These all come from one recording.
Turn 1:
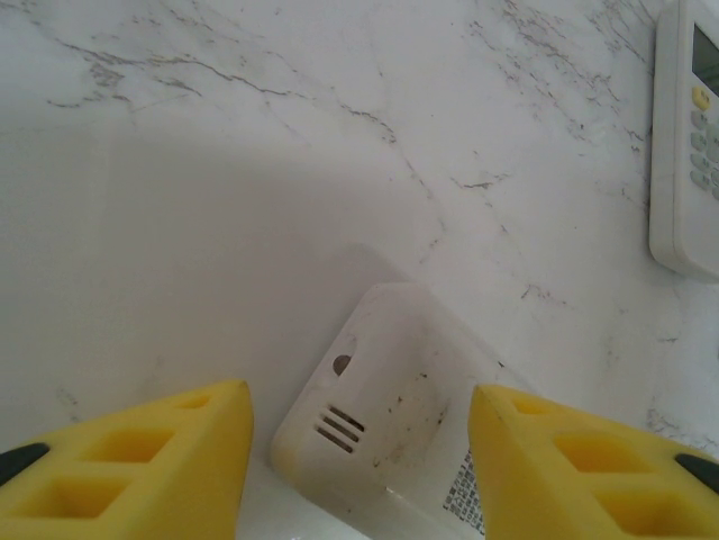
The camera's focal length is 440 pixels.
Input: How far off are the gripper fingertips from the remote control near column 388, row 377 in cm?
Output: 0.8 cm
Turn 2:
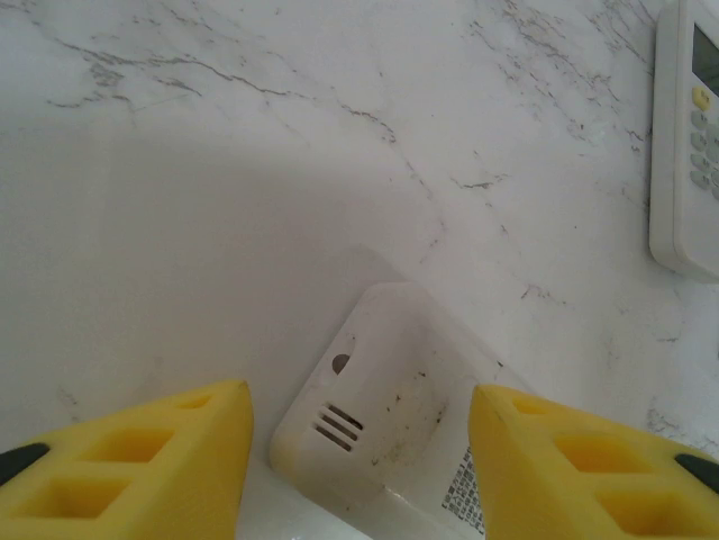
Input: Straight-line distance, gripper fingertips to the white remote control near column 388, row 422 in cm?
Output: 0.7 cm
